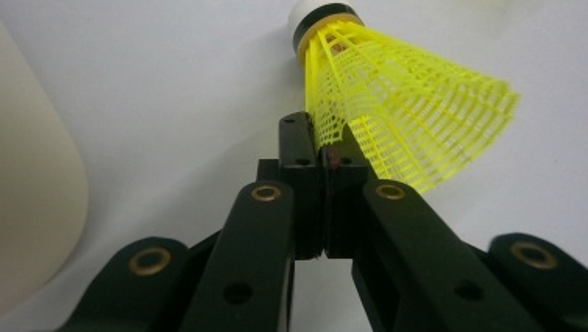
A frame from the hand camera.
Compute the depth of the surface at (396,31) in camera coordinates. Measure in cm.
Roughly 16.1 cm from the viewpoint.
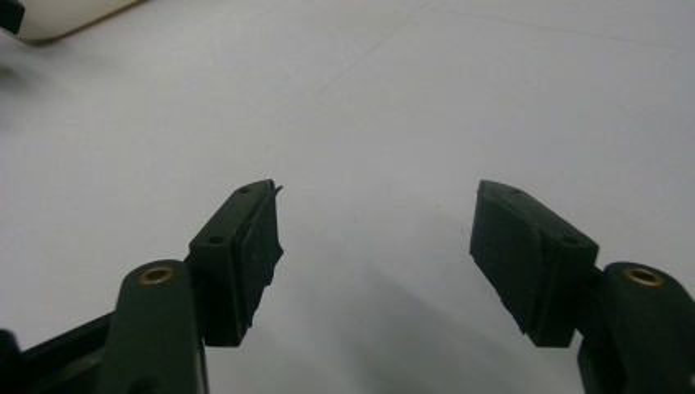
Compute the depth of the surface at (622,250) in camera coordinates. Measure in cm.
Roughly 12.8 cm from the viewpoint.
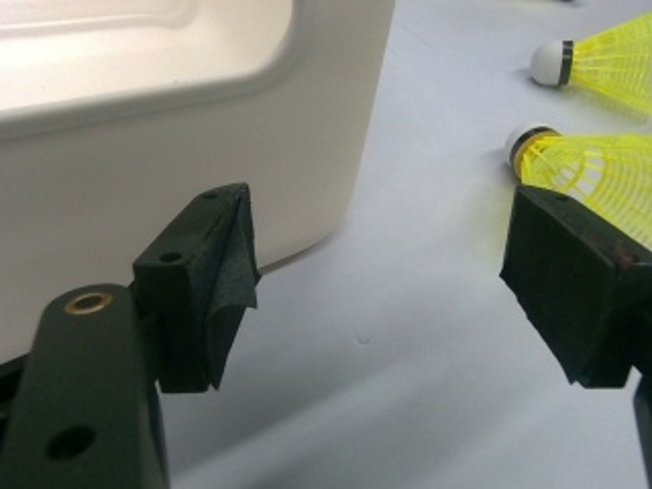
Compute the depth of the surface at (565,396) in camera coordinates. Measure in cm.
Roughly 14.5 cm from the viewpoint.
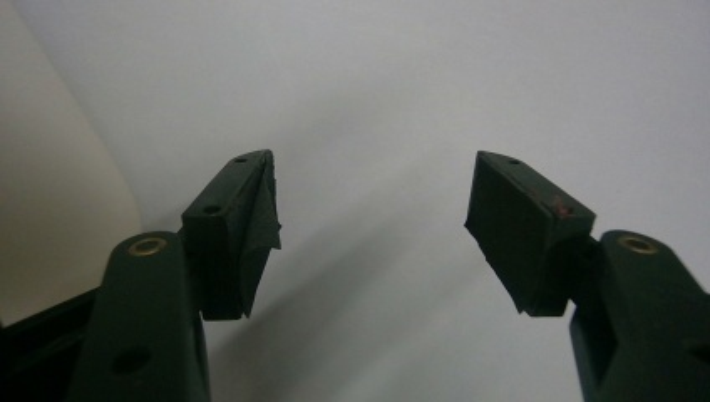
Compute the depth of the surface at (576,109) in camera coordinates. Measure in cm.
Roughly 16.9 cm from the viewpoint.
